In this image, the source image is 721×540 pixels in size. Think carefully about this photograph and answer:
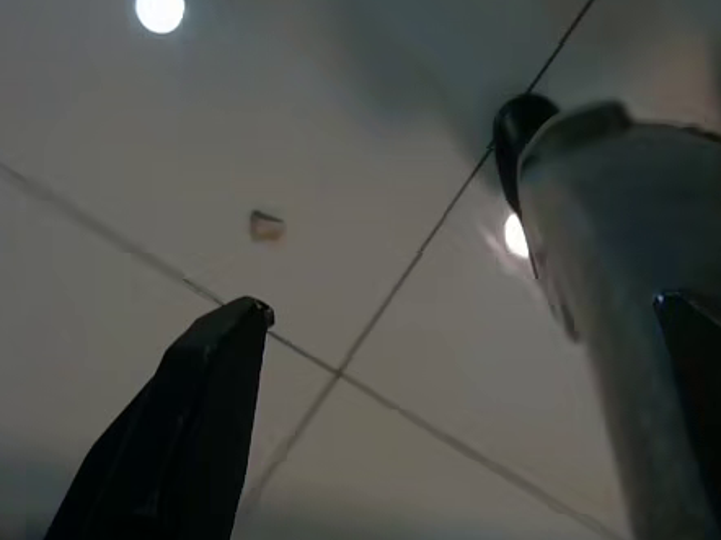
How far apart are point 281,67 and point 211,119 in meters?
0.089

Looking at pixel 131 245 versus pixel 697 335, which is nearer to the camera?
pixel 697 335

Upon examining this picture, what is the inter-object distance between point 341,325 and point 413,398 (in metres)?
0.113

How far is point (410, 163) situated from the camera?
0.652 meters

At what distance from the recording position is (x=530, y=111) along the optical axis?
0.582 m

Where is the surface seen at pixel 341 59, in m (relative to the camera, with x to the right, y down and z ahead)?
(-0.017, -0.200, 0.619)

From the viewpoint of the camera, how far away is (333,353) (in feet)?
2.360

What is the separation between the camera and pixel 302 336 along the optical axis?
716 millimetres

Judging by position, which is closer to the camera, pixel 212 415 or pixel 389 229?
pixel 212 415

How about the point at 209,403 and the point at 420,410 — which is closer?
the point at 209,403

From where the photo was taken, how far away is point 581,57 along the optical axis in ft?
1.961

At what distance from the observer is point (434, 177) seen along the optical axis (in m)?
0.655

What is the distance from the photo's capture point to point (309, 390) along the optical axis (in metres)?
0.738

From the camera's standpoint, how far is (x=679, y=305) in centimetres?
10.5

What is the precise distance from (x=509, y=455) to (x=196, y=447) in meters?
0.689

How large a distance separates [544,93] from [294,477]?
1.632ft

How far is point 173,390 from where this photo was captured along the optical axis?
84 mm

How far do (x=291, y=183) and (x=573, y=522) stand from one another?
490mm

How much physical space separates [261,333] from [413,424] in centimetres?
65.0

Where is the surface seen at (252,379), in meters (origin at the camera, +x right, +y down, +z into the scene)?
(-0.017, 0.017, 0.108)

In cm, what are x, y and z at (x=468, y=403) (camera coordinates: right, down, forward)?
(11.7, 14.2, 71.5)
